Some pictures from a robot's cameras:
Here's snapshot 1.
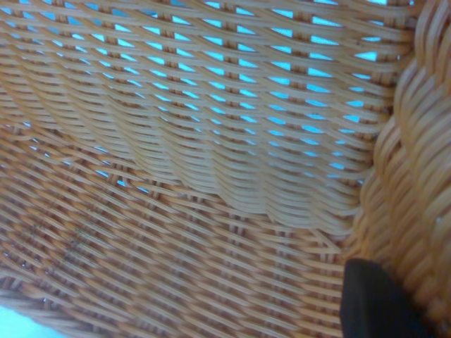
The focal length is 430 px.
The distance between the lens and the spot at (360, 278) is 108 mm.
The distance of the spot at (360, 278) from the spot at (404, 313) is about 16 mm.
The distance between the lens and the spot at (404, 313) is 93 mm.
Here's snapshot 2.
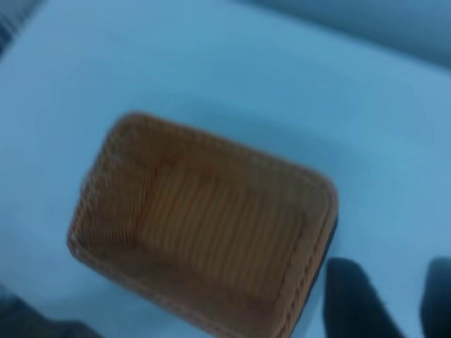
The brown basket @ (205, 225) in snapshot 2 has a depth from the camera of 568 mm.
